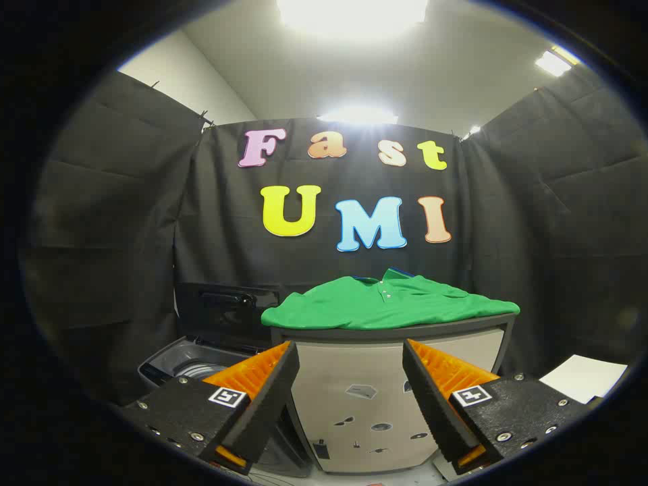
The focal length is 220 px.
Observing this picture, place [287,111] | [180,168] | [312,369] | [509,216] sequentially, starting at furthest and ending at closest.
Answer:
[287,111] → [180,168] → [509,216] → [312,369]

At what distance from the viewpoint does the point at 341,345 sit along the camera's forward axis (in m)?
0.288

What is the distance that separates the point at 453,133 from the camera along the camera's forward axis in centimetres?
127.3

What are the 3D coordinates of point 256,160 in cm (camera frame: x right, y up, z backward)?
(-40.8, 54.4, -116.9)

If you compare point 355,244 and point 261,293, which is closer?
point 261,293

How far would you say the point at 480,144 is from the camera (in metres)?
0.974

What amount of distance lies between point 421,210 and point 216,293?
1.036m

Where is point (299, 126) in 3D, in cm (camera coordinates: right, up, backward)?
(-18.7, 85.7, -123.9)

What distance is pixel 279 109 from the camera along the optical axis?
244.3 centimetres

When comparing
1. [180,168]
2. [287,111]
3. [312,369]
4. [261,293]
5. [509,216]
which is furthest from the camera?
[287,111]

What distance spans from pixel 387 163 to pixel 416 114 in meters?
1.966

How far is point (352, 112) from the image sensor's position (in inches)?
96.61

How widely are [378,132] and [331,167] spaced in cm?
45.3

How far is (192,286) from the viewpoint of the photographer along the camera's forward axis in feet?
1.912

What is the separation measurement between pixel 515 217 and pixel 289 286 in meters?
1.172

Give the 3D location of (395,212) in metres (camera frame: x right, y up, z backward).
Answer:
(0.364, 0.186, -1.092)

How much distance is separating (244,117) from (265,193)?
2.019 meters

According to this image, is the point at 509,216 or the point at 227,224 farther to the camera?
the point at 227,224

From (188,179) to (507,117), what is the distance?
1.848 metres

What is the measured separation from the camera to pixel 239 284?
3.412ft

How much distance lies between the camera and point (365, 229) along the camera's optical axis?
109.9cm

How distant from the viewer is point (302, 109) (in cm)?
246.4

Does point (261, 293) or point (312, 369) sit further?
point (261, 293)
